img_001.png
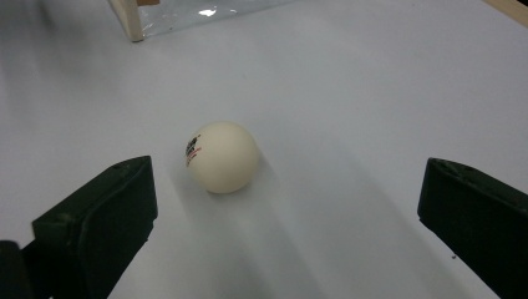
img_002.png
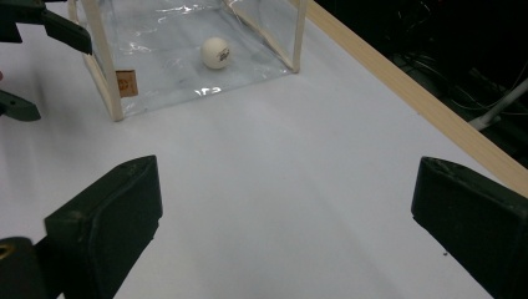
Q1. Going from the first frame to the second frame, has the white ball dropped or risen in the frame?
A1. risen

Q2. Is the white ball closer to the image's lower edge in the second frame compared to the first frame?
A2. no

